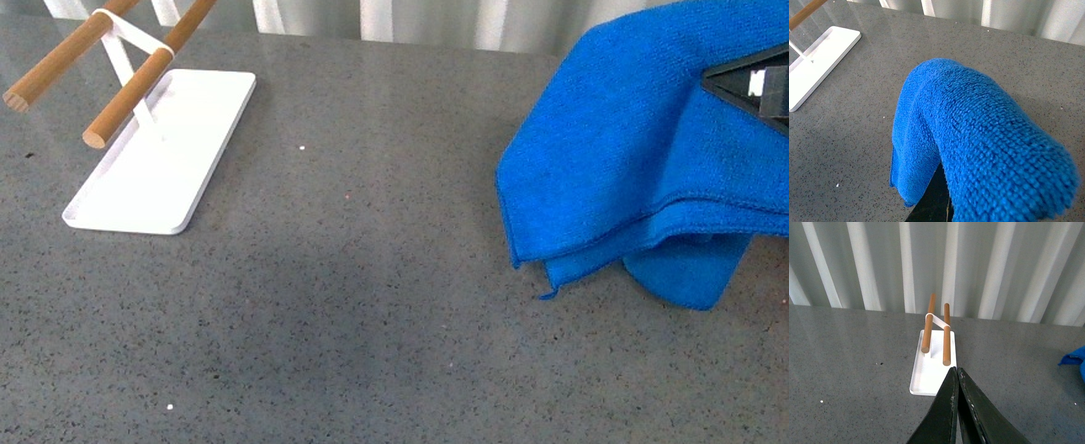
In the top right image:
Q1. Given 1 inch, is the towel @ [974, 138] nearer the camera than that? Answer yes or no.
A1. no

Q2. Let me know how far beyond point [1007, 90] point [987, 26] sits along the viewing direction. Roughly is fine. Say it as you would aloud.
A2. four inches

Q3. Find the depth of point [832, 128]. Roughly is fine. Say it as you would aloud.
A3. thirteen inches

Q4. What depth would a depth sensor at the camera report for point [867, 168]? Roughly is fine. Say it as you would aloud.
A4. eleven inches

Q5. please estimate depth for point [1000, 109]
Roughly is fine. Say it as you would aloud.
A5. three inches

